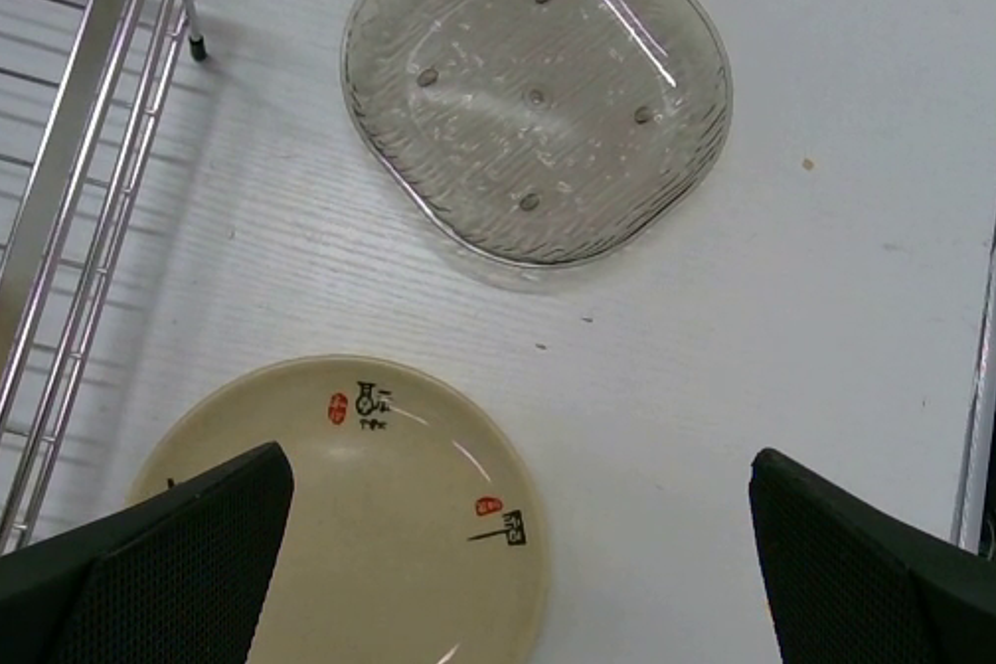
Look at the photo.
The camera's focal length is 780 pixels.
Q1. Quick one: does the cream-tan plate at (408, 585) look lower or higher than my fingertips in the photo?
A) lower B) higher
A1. A) lower

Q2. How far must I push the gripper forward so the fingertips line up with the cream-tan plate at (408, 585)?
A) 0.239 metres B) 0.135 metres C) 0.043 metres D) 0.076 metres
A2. C) 0.043 metres

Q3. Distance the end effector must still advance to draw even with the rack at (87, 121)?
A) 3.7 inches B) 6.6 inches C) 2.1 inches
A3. A) 3.7 inches

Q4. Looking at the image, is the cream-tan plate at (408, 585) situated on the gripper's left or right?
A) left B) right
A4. A) left

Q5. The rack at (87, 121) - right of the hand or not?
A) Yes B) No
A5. B) No

